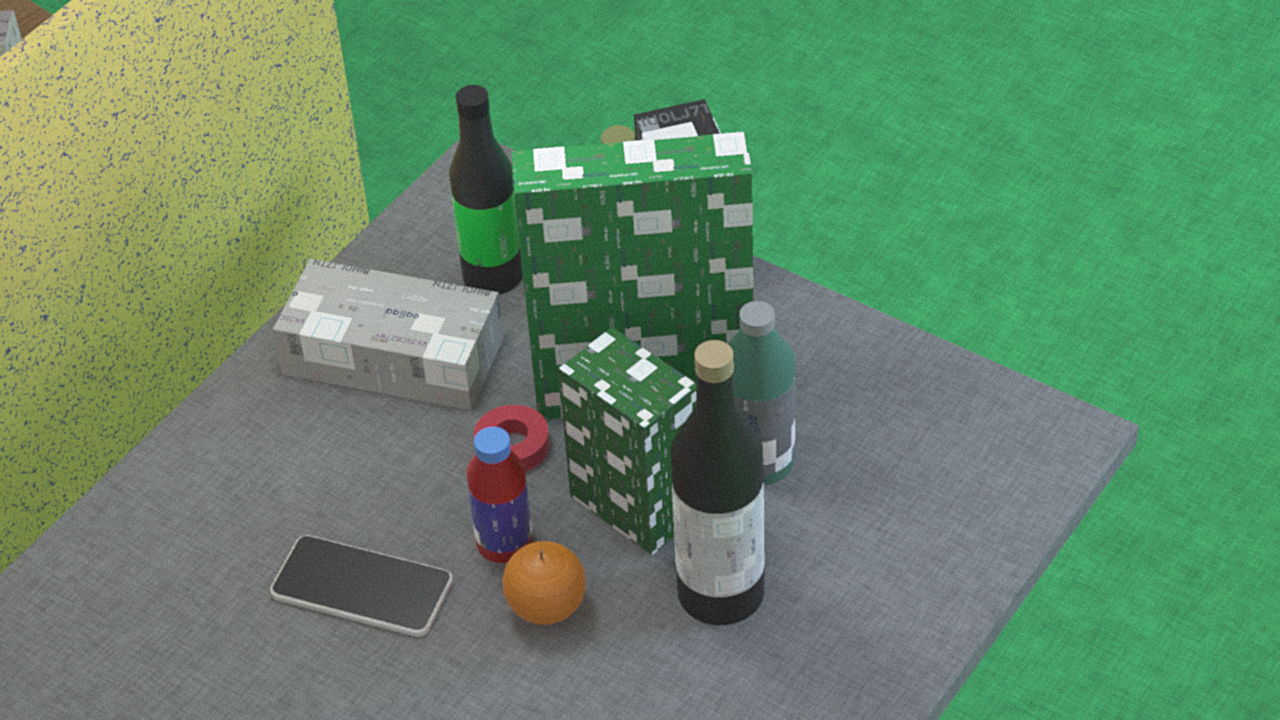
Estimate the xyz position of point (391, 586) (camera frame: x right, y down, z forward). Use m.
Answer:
(-0.217, 0.198, 2.244)

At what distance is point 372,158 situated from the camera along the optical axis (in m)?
3.63

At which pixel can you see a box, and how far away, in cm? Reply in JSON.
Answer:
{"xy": [633, 248], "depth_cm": 222.9}

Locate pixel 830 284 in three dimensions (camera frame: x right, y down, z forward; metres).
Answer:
(0.254, -0.101, 3.424)

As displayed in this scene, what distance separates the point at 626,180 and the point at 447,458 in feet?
1.13

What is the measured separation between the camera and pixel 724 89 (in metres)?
3.70

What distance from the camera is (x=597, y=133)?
364.9 centimetres

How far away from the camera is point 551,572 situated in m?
2.18

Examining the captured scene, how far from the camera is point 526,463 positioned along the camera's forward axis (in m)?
2.33

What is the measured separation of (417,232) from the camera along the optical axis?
2.56 metres

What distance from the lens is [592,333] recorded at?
7.552 feet

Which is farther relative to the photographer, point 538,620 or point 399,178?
point 399,178

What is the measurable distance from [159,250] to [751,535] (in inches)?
30.70

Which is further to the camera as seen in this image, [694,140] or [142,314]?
[142,314]

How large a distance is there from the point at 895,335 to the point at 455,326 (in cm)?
41.8

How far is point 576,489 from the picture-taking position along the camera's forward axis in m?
2.30

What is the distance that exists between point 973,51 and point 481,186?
1515 millimetres
